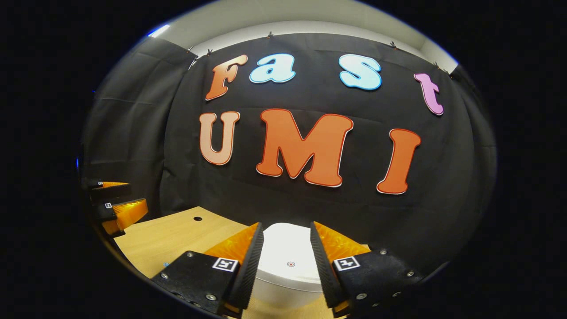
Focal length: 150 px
Input: Note to self: check how much farther the surface at (279, 93) is from the camera than the surface at (394, 161).
(A) 8.9 inches
(B) 4.7 inches
Output: B
Input: Note to self: check how much farther the surface at (202, 110) is from the camera than the surface at (381, 197).
(A) 9.7 inches
(B) 45.0 inches
(C) 20.8 inches
Output: A
Input: Note to self: check how much farther the surface at (259, 126) is from the camera than the surface at (321, 145).
(A) 1.1 inches
(B) 0.7 inches
(C) 1.9 inches
(D) 3.0 inches
Output: D
Input: For the log: distance between the surface at (202, 110) and the surface at (321, 145)?
(A) 28.4 inches
(B) 14.2 inches
Output: A
Input: Estimate the distance that separates the surface at (394, 161) and the surface at (317, 134).
(A) 8.7 inches
(B) 12.8 inches
Output: B
Input: How far does the surface at (259, 126) sit from the surface at (381, 197)?
(A) 33.8 inches
(B) 24.0 inches
Output: B
